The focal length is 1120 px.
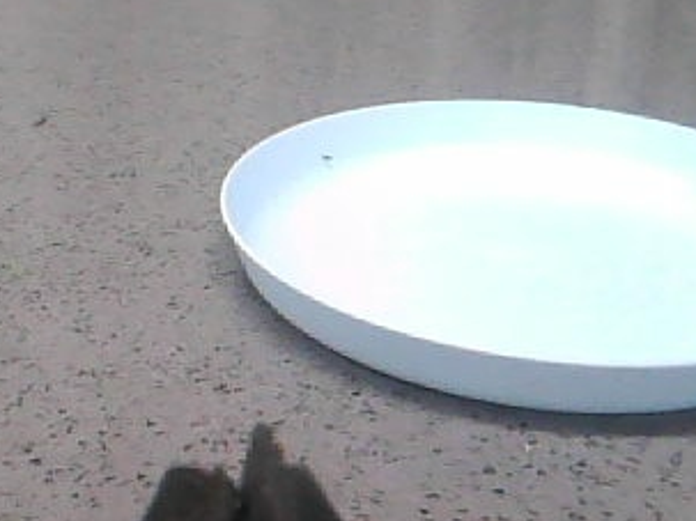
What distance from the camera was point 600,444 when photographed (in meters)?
0.263

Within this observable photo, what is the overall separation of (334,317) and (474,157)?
15.2 cm

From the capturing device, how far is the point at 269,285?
293 mm

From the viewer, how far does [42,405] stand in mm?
262

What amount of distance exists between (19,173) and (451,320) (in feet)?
0.567

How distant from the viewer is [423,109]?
416 millimetres

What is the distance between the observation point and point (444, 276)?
1.100 feet

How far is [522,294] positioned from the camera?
0.327 meters

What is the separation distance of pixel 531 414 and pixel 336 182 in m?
0.139

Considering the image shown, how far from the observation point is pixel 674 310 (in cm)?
32.4

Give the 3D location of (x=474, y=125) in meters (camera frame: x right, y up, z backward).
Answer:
(0.046, 0.049, -0.418)

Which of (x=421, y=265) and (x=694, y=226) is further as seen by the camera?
(x=694, y=226)

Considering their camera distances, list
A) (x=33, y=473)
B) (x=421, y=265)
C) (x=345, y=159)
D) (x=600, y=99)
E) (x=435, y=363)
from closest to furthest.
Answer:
(x=33, y=473)
(x=435, y=363)
(x=421, y=265)
(x=345, y=159)
(x=600, y=99)

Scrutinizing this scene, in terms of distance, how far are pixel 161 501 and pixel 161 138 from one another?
33.4cm

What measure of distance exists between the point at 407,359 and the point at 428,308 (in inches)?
1.85

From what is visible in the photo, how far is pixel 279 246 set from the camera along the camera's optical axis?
0.343 meters

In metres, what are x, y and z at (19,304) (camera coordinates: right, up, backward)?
(-0.091, -0.012, -0.307)

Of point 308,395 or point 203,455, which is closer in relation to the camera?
point 203,455

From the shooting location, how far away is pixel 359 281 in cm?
32.8

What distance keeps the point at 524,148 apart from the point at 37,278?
0.608ft

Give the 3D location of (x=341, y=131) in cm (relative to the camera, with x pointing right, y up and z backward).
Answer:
(-0.3, 4.5, -39.9)

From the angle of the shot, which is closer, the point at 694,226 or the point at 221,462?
the point at 221,462

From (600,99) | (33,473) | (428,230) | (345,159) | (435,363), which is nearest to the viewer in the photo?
(33,473)
